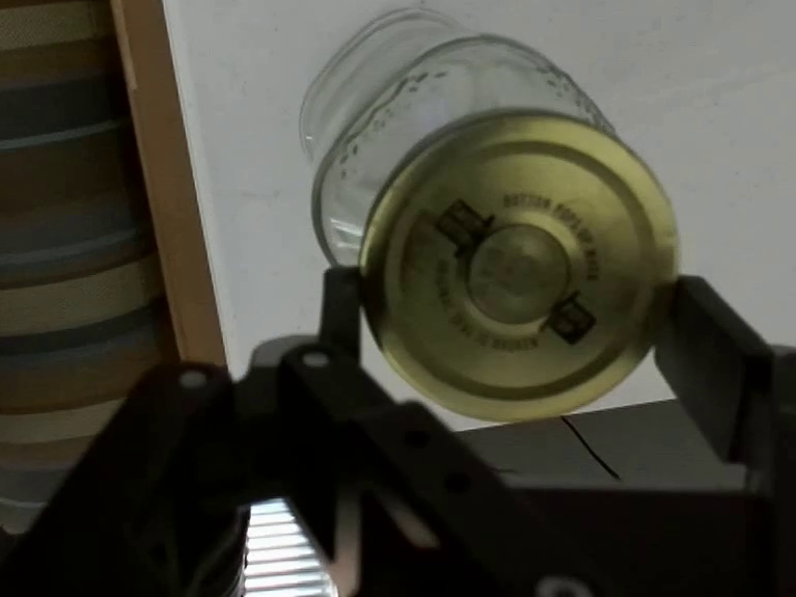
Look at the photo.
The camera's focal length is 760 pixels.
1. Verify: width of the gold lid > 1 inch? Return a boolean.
True
